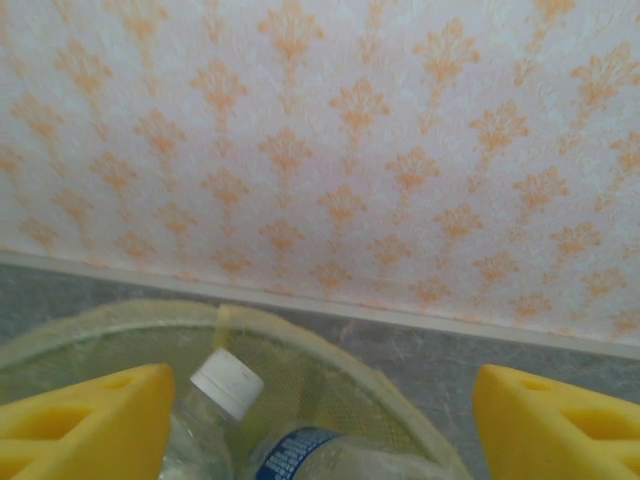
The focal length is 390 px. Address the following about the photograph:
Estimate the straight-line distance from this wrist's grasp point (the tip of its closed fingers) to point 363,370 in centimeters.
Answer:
9.1

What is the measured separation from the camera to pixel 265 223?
506mm

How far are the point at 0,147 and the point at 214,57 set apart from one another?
1.021ft

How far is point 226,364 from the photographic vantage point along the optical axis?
18.3 cm

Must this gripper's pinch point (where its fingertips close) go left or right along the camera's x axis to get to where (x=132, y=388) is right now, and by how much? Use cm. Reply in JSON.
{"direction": "left", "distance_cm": 3.8}

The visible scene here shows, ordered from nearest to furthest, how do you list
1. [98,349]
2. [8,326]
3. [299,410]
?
[98,349], [299,410], [8,326]

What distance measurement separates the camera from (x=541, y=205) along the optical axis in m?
0.444

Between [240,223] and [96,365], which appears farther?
[240,223]

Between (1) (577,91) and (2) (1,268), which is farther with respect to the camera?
(2) (1,268)

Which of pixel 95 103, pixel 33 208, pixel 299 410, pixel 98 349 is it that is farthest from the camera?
pixel 33 208

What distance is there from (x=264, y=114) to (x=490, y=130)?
232mm

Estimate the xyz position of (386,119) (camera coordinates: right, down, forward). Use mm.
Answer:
(64, -119, 398)

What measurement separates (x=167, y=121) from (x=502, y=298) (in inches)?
19.26

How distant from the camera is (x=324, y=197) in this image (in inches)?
18.50

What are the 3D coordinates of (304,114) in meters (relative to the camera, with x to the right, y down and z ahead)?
(-0.020, -0.126, 0.404)

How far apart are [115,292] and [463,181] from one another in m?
0.480

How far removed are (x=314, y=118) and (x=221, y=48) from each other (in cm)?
11.0

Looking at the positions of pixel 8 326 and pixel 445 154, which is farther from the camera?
pixel 8 326

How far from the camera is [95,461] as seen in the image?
6.4 cm

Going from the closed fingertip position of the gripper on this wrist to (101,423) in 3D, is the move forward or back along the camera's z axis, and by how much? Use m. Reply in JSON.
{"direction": "back", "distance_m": 0.028}

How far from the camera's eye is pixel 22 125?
44.8cm

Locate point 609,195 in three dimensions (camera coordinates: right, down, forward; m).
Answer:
(0.314, -0.045, 0.426)

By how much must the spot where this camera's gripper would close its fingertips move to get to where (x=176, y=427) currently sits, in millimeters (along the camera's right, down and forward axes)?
(-63, 45, 70)

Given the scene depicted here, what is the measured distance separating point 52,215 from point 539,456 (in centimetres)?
63.1

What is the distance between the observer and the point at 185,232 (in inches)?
20.94

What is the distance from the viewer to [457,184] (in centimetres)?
43.9

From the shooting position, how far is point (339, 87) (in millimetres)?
381
